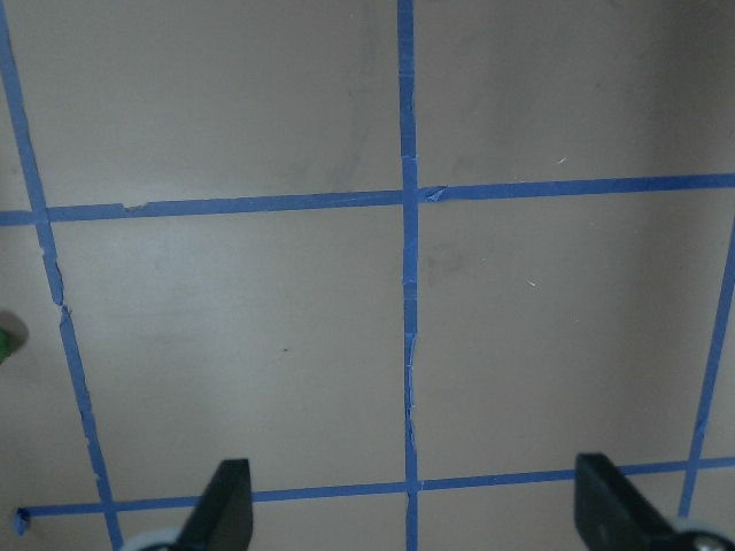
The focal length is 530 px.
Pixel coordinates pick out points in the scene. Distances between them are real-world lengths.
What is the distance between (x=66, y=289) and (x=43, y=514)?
0.197 meters

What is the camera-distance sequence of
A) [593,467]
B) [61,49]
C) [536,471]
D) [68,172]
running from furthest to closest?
[536,471], [68,172], [61,49], [593,467]

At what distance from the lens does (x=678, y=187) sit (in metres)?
0.365

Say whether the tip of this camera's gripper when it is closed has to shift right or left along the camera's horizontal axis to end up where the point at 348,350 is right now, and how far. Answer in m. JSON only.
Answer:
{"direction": "left", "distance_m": 0.027}

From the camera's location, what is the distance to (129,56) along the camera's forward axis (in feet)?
1.047

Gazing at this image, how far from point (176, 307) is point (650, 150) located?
340mm

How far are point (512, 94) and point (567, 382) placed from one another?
21.9 centimetres

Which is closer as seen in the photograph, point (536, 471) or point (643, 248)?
point (643, 248)

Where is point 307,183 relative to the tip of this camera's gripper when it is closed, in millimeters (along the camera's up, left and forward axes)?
(120, 53, 189)

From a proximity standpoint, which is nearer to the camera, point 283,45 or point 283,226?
point 283,45

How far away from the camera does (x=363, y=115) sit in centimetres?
33.8

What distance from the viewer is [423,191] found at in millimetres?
356

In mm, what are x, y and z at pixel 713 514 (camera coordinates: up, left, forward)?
(-208, -301, 462)

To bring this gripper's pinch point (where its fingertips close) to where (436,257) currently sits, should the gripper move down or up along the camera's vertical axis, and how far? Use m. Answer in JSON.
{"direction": "up", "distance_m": 0.071}

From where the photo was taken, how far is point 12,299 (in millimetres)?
363

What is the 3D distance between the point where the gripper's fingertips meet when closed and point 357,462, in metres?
0.278

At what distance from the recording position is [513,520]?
0.452 meters

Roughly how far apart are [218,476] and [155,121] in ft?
0.868

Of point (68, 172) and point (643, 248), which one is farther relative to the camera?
point (643, 248)

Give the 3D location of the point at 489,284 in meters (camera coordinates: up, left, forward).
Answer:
(-0.005, -0.086, 0.380)

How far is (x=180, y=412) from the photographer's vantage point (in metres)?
0.400

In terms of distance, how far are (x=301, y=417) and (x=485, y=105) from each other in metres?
0.259

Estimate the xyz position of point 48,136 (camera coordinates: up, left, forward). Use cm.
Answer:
(8.8, 20.0, 33.1)

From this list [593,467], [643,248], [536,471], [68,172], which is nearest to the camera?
[593,467]

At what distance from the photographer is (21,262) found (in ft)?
1.165

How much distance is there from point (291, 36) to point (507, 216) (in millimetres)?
181

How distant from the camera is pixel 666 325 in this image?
0.399 m
